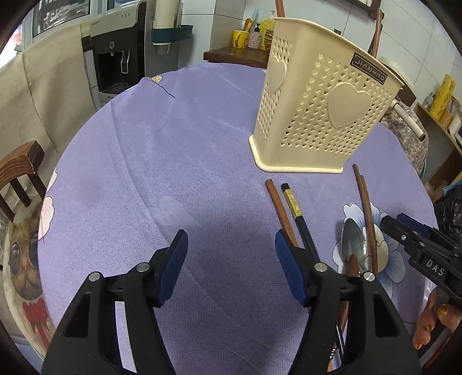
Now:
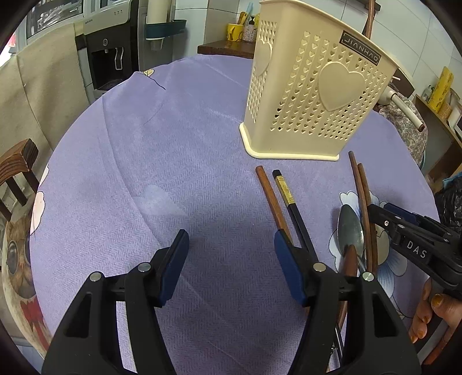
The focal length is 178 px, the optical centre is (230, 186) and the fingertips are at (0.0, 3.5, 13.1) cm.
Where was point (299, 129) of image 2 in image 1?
[307, 145]
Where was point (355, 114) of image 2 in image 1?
[360, 130]
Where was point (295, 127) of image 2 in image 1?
[304, 142]
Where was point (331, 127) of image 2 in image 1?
[337, 142]
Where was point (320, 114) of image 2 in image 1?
[327, 131]
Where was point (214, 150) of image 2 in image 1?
[225, 162]
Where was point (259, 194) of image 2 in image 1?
[269, 207]
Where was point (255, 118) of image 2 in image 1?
[266, 133]
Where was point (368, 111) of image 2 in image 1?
[372, 127]
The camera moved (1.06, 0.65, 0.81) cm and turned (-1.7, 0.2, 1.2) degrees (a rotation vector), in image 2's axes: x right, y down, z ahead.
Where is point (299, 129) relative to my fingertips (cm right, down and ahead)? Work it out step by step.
In image 1: (307, 145)
Lens distortion: small
Without the rotation = (307, 145) rotated by (1.7, -0.2, -1.2) degrees = (306, 138)
Shift in y = 138 - 129 = 9 px, too small to triangulate
Estimated depth: about 16.0 cm
Right of the camera: about 6.7 cm
Down from the camera: about -5.6 cm
From the fingertips = (right, down, depth) - fingertips = (6.7, -5.6, 16.0) - (0.0, 3.5, 13.1) = (6.7, -9.1, 2.9) cm
Between the fingers? no
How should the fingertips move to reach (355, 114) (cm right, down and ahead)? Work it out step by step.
In image 1: (360, 130)
Lens distortion: too large to triangulate
Estimated depth: about 14.4 cm
Right of the camera: about 13.4 cm
Down from the camera: about -7.7 cm
From the fingertips = (right, down, depth) - fingertips = (13.4, -7.7, 14.4) - (0.0, 3.5, 13.1) = (13.4, -11.2, 1.3) cm
Between the fingers? no
